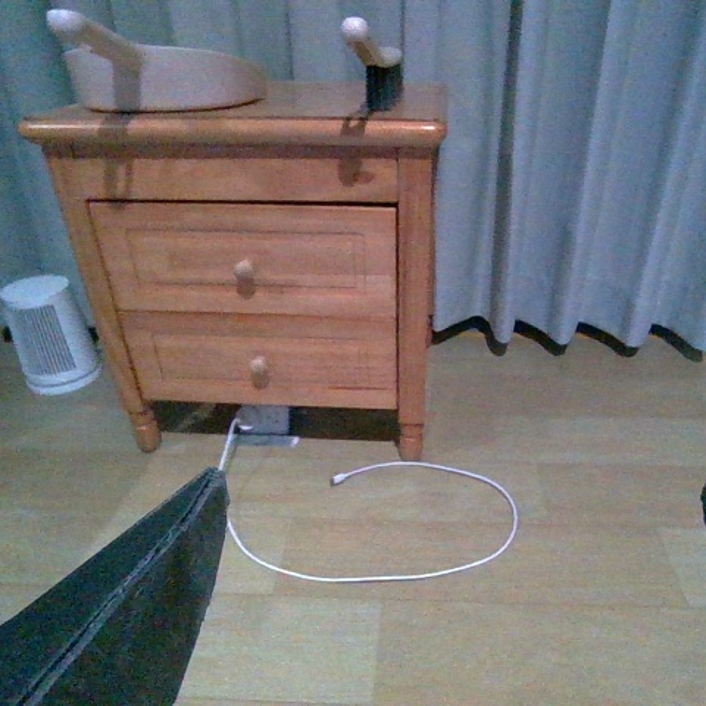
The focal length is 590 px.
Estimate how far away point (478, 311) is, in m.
1.078
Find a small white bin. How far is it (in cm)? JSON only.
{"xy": [55, 349], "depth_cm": 103.2}
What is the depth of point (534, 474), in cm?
91.0
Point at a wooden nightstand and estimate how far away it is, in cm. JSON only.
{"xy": [252, 239], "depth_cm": 71.8}
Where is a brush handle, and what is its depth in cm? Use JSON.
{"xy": [71, 28], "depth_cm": 57.2}
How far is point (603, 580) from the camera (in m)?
0.739
